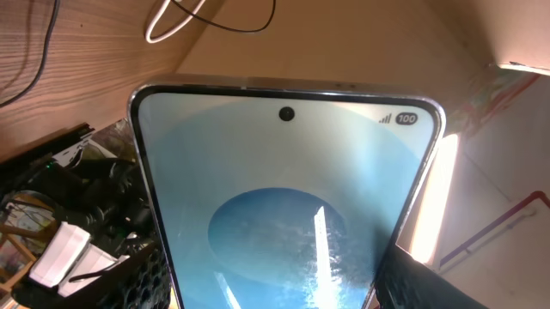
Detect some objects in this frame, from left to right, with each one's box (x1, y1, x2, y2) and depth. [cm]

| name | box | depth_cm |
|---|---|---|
| fluorescent light | [411, 134, 459, 264] | 217.5 |
| red handrail | [440, 191, 550, 267] | 202.5 |

